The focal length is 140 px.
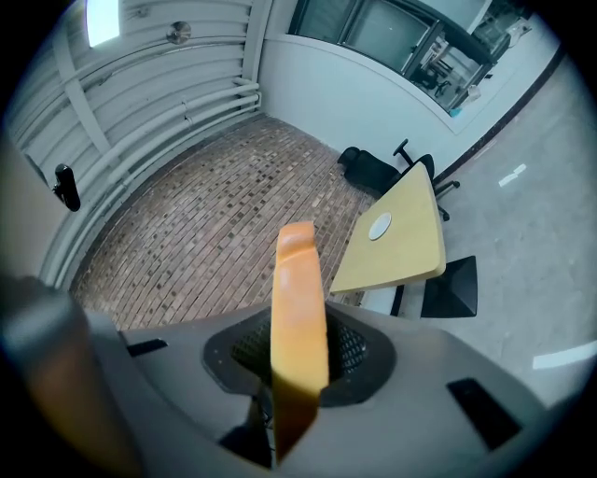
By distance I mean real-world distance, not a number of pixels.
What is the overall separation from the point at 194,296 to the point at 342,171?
72.23 inches

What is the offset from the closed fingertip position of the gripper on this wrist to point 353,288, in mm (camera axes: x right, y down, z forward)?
(237, 172, 456)

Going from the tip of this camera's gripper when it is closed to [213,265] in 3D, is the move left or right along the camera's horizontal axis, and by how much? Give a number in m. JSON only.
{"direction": "left", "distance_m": 0.564}

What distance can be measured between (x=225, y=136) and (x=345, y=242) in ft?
5.72

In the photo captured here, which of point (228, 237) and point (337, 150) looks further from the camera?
point (337, 150)

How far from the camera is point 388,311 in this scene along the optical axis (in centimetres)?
97.8

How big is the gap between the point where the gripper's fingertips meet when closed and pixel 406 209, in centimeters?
61.6

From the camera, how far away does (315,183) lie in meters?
1.35

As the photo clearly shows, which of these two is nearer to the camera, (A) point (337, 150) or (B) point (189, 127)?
(B) point (189, 127)

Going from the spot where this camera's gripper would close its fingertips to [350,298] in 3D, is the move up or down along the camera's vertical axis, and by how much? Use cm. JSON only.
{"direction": "down", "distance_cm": 42.1}

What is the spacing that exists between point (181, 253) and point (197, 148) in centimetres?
114.6

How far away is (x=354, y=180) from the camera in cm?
136.0

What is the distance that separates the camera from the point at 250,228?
3.297 feet

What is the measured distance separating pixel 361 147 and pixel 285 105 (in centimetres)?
115.7

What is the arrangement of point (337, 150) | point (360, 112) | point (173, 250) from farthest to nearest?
point (337, 150) → point (360, 112) → point (173, 250)

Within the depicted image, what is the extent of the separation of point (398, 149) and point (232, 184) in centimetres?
168.7

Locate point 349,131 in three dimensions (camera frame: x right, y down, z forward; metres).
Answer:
(0.597, -1.260, 1.406)

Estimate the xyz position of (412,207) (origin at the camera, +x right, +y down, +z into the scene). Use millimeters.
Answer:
(441, -112, 457)

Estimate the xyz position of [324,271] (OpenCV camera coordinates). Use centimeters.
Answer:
(18.4, 26.0, 102.6)

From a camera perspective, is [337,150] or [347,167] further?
[337,150]

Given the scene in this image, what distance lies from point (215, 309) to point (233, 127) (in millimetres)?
1970

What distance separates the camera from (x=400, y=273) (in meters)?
0.36

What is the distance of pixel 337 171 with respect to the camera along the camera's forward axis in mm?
1511

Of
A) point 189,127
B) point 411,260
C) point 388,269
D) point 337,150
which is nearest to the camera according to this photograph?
point 411,260

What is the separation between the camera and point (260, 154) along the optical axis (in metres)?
1.32

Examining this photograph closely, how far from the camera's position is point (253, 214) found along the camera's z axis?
105.3cm

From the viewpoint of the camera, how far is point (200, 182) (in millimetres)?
1034
